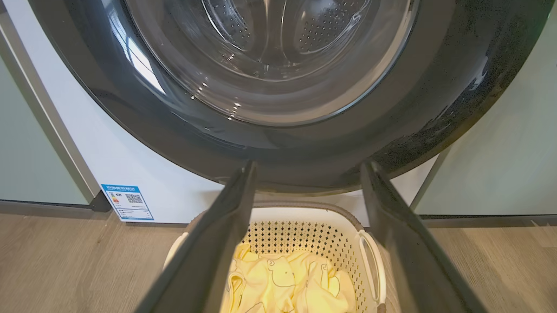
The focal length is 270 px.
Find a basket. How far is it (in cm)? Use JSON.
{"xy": [317, 227], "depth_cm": 50.1}
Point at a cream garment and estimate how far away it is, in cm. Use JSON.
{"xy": [288, 294], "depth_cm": 42.3}
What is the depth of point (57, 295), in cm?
45.8
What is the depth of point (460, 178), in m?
0.495
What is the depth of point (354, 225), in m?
0.450
